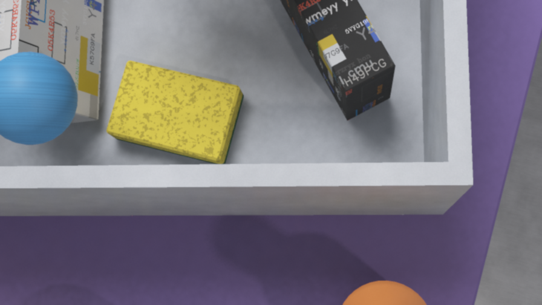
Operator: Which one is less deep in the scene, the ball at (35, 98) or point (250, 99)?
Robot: ball at (35, 98)
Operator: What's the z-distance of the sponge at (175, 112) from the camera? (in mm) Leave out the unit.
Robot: 648
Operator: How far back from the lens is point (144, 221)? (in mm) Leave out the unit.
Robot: 665
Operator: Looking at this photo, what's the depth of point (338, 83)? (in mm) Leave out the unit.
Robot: 582
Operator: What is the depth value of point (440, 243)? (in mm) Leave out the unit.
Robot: 637
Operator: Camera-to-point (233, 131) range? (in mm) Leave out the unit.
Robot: 665
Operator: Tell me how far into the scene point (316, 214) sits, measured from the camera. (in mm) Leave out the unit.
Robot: 648
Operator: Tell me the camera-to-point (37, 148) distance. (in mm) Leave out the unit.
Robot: 683
